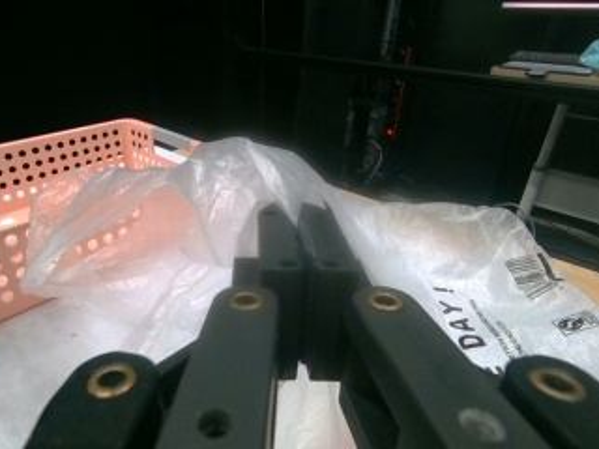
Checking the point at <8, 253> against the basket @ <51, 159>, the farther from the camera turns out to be the basket @ <51, 159>.
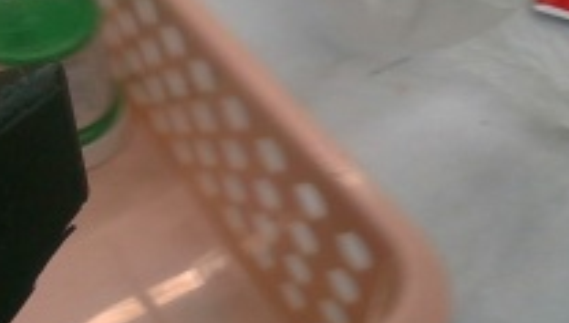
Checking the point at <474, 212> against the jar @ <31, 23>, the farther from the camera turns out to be the point at <474, 212>.
